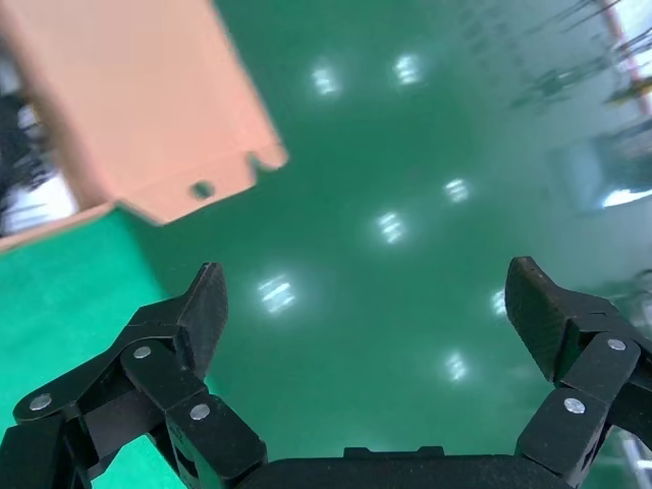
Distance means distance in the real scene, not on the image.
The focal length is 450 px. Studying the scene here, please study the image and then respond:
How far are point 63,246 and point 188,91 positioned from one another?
0.721 ft

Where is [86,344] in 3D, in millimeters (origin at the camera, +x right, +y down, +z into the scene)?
(-239, 100, 446)

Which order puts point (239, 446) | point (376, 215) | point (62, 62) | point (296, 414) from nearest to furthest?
point (239, 446)
point (62, 62)
point (296, 414)
point (376, 215)

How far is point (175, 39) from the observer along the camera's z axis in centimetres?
52.2

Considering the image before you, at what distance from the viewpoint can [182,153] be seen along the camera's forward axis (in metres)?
0.507

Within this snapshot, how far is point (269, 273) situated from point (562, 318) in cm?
52.8

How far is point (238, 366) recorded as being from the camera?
552mm

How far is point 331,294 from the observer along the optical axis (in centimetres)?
69.0

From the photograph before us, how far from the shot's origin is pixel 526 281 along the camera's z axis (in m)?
0.135

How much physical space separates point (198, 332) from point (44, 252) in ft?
1.330

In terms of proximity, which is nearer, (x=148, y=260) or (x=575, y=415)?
(x=575, y=415)

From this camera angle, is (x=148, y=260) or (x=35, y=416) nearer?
(x=35, y=416)

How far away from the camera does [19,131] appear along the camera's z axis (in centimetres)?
45.2

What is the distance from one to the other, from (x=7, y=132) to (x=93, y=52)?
0.116 m

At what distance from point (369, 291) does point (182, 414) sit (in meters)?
0.677

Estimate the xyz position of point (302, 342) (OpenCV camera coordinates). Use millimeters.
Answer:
(-33, 139, 626)

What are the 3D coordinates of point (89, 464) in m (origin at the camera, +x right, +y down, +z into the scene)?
(-0.049, 0.046, 0.092)

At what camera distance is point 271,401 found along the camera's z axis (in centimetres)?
57.0

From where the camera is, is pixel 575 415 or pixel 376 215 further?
pixel 376 215

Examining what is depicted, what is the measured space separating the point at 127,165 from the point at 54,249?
11.1 centimetres

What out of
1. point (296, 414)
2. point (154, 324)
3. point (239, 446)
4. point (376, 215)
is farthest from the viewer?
point (376, 215)

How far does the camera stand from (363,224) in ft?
2.578

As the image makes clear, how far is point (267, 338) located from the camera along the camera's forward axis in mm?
589
